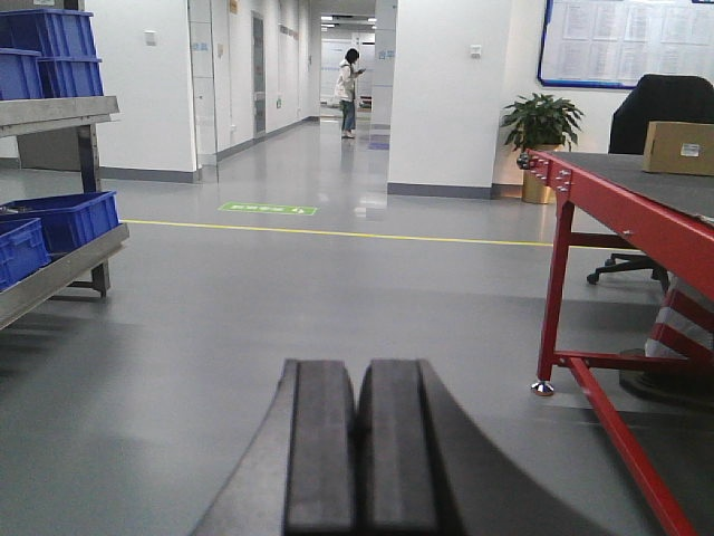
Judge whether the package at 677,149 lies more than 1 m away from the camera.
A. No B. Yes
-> B. Yes
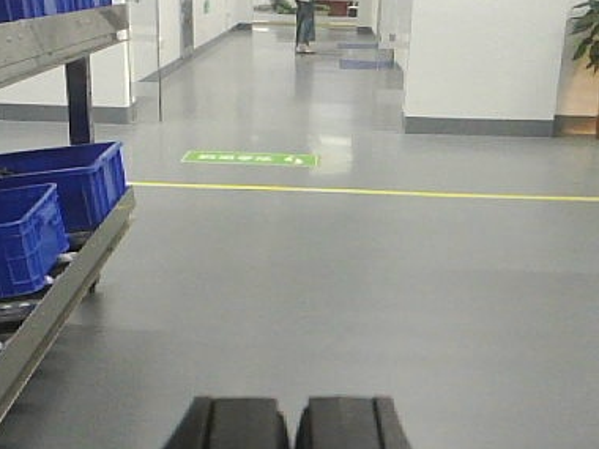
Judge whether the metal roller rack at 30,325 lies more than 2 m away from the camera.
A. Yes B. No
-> B. No
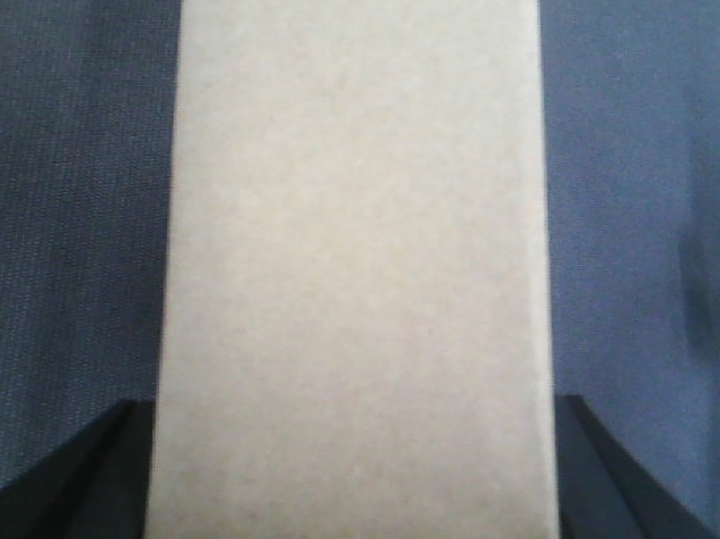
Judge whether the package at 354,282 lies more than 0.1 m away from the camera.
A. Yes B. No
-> B. No
